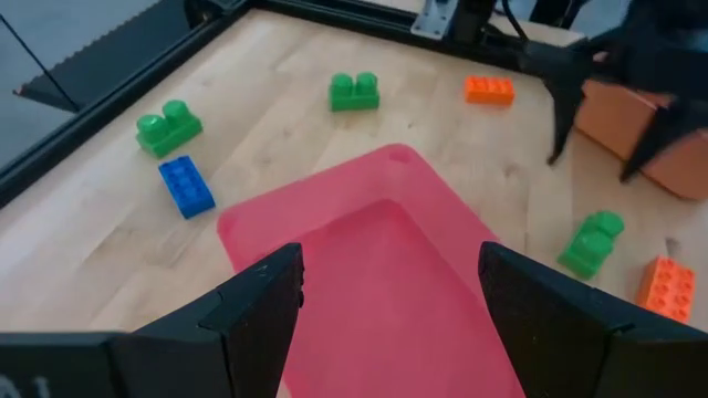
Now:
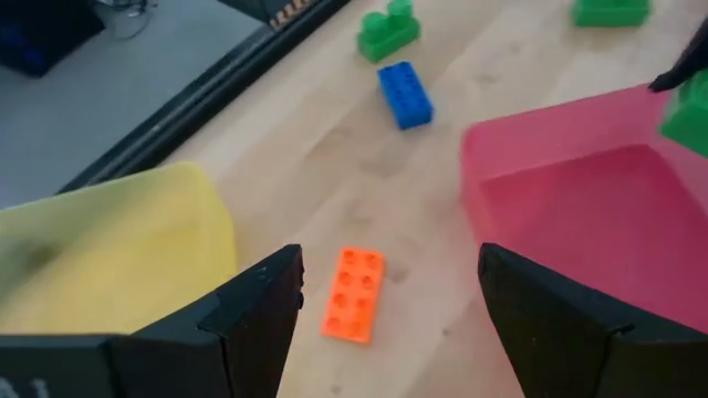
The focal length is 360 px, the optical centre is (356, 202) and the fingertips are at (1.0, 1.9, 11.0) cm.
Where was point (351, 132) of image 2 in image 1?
[135, 228]
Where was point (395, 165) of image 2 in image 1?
[180, 252]
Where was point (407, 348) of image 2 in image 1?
out of view
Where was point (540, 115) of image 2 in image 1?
[295, 188]
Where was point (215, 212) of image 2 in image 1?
out of view
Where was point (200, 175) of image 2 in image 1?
out of view
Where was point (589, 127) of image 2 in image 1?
[336, 193]
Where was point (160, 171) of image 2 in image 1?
out of view
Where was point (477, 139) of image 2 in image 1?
[239, 218]
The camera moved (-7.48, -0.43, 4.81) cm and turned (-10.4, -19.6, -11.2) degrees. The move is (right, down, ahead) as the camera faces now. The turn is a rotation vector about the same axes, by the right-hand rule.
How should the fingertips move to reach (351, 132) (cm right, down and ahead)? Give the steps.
Same point in image 1: (135, 228)
Lens distortion: small
Corrected for the turn = (135, 228) rotated by (10.4, 19.6, 11.2) degrees = (283, 136)
Disparity in x = 283 - 351 = -68 px
Pixels from centre = 283 - 356 = -73 px
Depth = (focal length · move right - pixels from centre · move ahead) / disparity = (360 · (-7.48) - (-73) · 4.81) / (-68) = (-2692.8 - (-351.13)) / (-68) = -2341.67 / (-68) = 34.4 cm
Right of the camera = (x - centre x) · depth / focal length = (351 - 356) · 34.4 / 360 = -0.5 cm
Down from the camera = (y - centre y) · depth / focal length = (132 - 202) · 34.4 / 360 = -6.7 cm
From the fingertips = (right, down, depth) - fingertips = (-0.5, -6.7, 34.4) - (1.0, 1.9, 11.0) = (-1.5, -8.6, 23.4) cm
Is that point where the fingertips would close? no
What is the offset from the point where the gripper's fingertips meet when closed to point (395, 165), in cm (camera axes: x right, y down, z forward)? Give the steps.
Same point in image 1: (180, 252)
Lens distortion: small
Corrected for the turn = (180, 252) rotated by (10.4, 19.6, 11.2) degrees = (316, 164)
Disparity in x = 316 - 395 = -79 px
Pixels from centre = 316 - 356 = -40 px
Depth = (focal length · move right - pixels from centre · move ahead) / disparity = (360 · (-7.48) - (-40) · 4.81) / (-79) = (-2692.8 - (-192.4)) / (-79) = -2500.4 / (-79) = 31.7 cm
Right of the camera = (x - centre x) · depth / focal length = (395 - 356) · 31.7 / 360 = 3.4 cm
Down from the camera = (y - centre y) · depth / focal length = (165 - 202) · 31.7 / 360 = -3.3 cm
From the fingertips = (right, down, depth) - fingertips = (3.4, -3.3, 31.7) - (1.0, 1.9, 11.0) = (2.4, -5.2, 20.7) cm
Is that point where the fingertips would close? no
